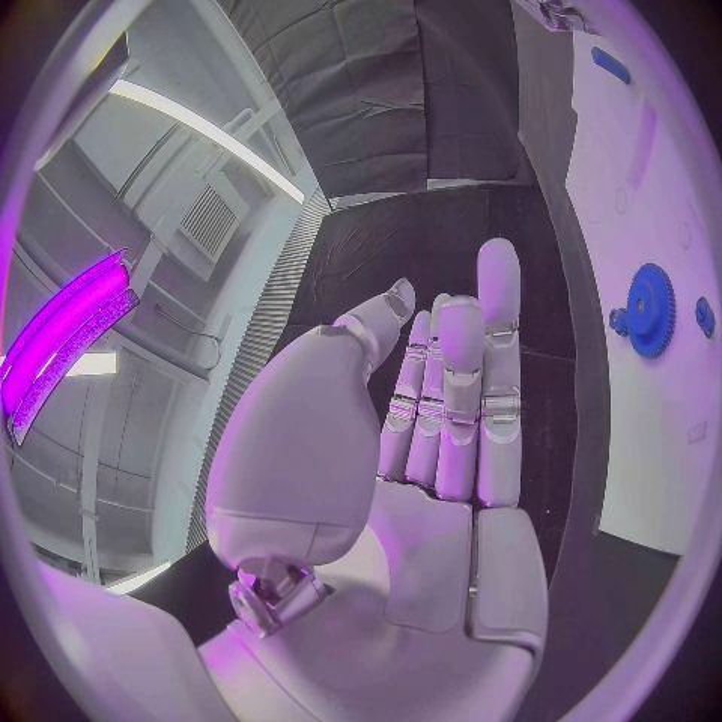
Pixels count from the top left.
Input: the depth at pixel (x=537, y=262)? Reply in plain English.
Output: Somewhere near 64.3 centimeters.
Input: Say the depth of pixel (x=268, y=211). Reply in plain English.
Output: I'd estimate 177.7 centimeters.
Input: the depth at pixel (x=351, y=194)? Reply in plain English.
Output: Maybe 111.3 centimeters.
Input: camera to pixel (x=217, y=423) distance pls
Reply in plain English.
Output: Pixel (x=217, y=423) sits about 117.2 centimeters away.
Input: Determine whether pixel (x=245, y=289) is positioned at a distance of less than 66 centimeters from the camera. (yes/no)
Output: No.
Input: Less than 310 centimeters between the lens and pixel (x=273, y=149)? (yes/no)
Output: Yes.
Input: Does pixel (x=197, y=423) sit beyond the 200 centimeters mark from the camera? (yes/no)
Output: No.
